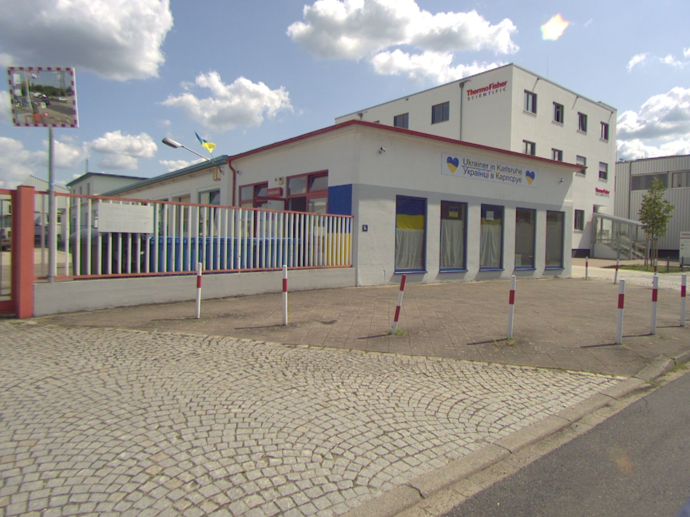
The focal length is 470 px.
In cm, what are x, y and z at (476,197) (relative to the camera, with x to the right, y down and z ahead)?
(457, -204, 1612)

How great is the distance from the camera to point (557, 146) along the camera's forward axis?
3687 cm

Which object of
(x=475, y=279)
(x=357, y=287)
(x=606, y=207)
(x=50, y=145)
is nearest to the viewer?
(x=50, y=145)

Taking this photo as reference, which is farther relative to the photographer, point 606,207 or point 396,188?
point 606,207

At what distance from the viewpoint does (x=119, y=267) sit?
28.1 feet

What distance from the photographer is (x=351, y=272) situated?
1321 cm

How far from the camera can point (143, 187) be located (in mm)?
29331

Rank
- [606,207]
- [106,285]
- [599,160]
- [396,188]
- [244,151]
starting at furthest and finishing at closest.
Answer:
[606,207] > [599,160] > [244,151] > [396,188] > [106,285]

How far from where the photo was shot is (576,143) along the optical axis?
127 ft

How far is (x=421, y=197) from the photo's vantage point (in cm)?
1476

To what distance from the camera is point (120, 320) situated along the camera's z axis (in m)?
7.44

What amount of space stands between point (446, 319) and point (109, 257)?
616cm

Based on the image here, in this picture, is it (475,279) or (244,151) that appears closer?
(475,279)

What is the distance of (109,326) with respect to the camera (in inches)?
279

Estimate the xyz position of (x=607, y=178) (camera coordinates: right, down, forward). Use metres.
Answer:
(24.22, -7.06, 42.70)

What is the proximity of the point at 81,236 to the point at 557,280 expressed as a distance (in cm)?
1518

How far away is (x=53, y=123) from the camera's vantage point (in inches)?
292

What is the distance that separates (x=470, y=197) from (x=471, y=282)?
2958 mm

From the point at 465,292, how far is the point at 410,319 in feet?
15.5

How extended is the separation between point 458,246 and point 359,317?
848cm

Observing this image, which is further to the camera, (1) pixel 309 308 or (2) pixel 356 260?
(2) pixel 356 260

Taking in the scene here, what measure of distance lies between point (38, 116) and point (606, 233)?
142 feet

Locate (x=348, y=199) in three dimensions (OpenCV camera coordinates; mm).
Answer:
(105, -1647, 13541)
